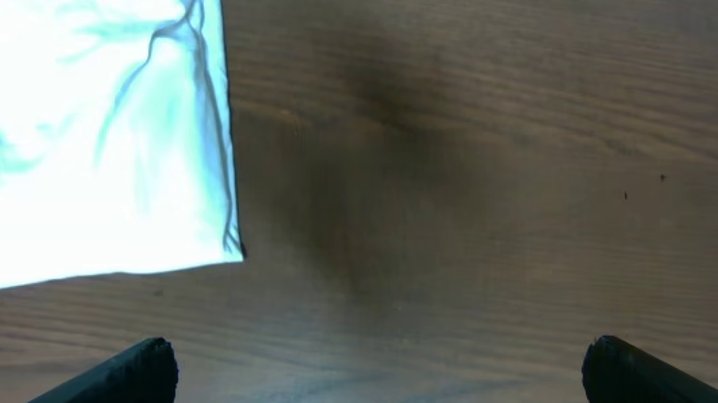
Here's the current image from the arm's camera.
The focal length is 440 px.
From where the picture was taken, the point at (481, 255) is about 327 mm away.
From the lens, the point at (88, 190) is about 282 mm away.
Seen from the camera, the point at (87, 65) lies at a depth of 300 mm.
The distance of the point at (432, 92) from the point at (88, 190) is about 256 mm.
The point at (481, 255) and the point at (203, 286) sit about 203 mm from each other.
